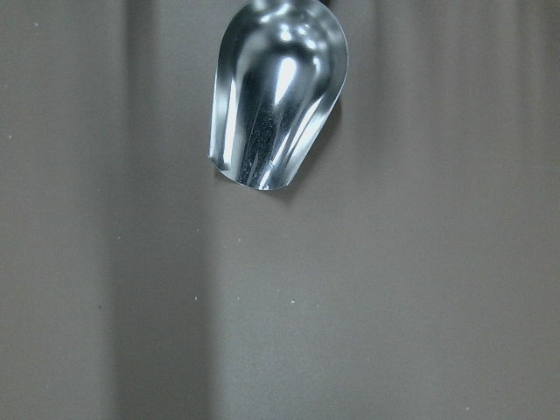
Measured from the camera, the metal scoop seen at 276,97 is 31.5cm away.
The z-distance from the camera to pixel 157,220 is 33.8cm.
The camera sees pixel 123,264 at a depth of 33.9cm.
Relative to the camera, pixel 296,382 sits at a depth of 34.4cm.
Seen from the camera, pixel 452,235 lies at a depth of 34.1cm.
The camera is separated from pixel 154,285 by 33.9cm.
